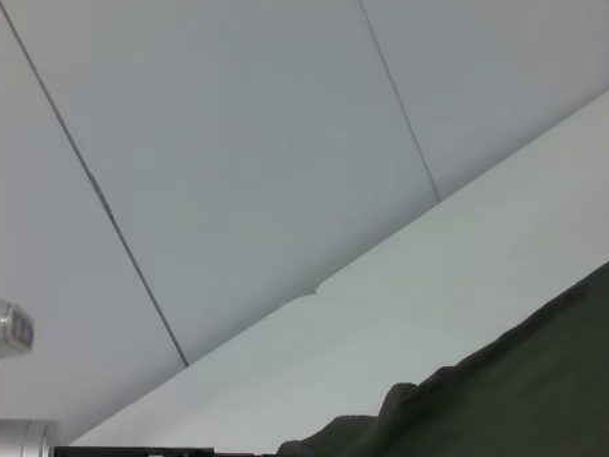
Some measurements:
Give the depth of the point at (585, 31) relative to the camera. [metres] 1.135 metres
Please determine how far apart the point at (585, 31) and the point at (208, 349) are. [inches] 26.8 inches
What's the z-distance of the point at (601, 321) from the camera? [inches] 23.1 inches
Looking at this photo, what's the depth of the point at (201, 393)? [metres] 0.785 metres
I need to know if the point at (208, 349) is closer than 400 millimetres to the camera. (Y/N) N
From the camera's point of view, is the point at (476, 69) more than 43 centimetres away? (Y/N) Y
